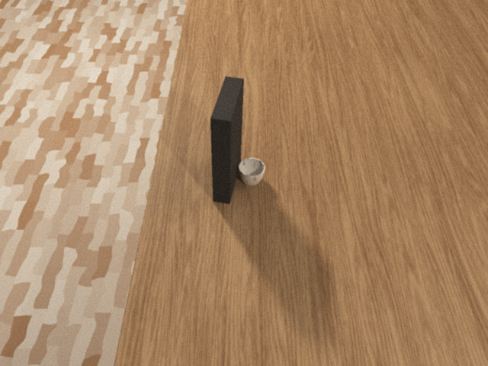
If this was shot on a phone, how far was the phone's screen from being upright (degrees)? 48
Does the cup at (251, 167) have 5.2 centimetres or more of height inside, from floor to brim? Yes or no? No.
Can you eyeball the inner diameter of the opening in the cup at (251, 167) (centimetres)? 4.9
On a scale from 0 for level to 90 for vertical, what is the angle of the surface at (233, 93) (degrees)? 0
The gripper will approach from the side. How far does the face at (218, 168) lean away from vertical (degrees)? 0
